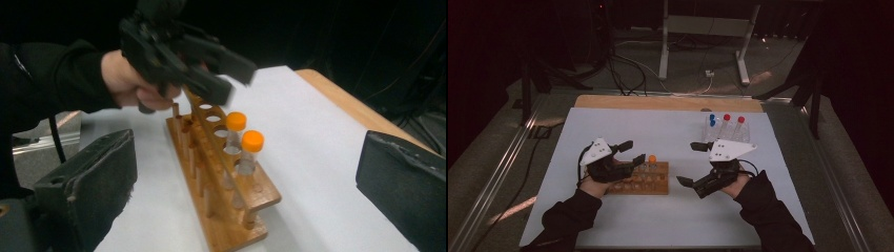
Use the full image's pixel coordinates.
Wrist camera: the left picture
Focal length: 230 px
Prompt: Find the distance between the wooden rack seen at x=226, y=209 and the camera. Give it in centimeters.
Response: 27.8 cm.

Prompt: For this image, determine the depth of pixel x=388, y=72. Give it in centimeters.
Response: 128.3 cm.

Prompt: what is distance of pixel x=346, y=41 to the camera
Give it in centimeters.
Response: 137.3 cm.

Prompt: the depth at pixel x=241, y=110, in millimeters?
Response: 462 mm.

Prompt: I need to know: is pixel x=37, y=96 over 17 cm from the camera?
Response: Yes.

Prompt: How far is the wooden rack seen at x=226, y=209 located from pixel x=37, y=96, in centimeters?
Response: 29.5 cm.

